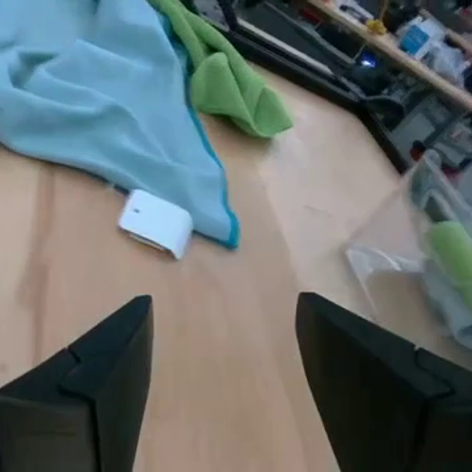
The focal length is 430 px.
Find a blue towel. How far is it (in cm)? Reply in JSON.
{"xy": [63, 72], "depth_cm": 30.1}
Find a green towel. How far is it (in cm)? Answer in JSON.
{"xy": [231, 93], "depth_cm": 41.0}
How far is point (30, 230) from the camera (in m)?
0.228
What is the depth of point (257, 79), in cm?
44.0
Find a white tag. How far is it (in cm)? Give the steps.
Pixel: (156, 222)
Opposite edges: (124, 208), (189, 237)
Apparent size = √((189 - 124)² + (237 - 208)²) = 71 px
Real size ≈ 4.6 cm
Distance = focal length · real size / apparent size = 430 · 4.6 / 71 = 27.9 cm
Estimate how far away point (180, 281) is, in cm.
25.9
